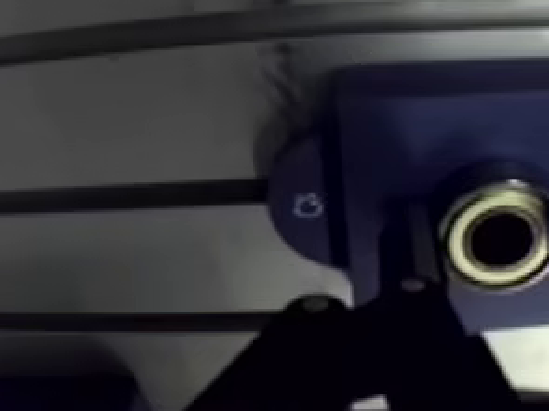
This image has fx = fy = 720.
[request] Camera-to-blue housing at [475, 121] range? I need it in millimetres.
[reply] 167
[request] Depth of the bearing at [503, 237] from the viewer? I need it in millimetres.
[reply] 176
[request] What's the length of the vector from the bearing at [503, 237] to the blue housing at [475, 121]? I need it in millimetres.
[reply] 31
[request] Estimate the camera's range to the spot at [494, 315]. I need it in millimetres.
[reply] 192
